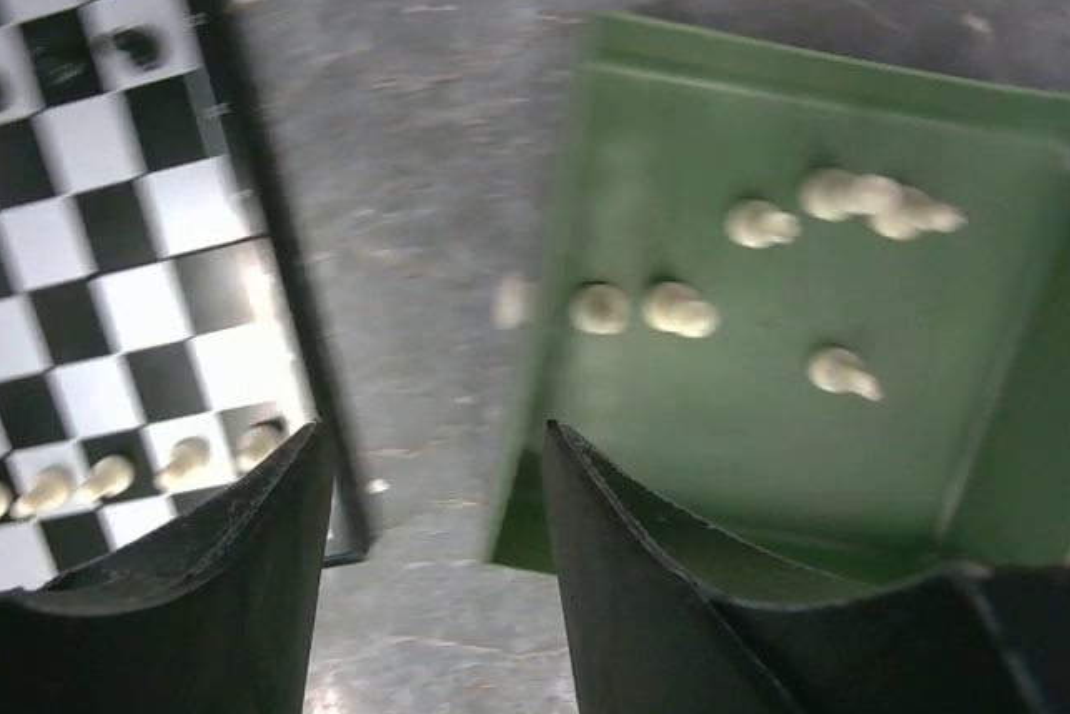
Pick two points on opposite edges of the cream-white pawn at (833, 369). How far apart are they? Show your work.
True size: about 2.7 cm
Edge pixels: (807, 365), (876, 378)
Size in the image = sqrt((876 - 807)^2 + (378 - 365)^2) = 70 px
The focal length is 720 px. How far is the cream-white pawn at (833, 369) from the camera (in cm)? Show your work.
Distance = focal length * true size / size in the image = 720 * 2.7 / 70 = 27.8 cm
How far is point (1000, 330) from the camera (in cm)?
27.8
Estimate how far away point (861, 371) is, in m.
0.267
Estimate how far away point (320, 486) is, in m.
0.130
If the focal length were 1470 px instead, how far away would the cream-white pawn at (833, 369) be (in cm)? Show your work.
Distance = focal length * true size / size in the image = 1470 * 2.7 / 70 = 56.7 cm
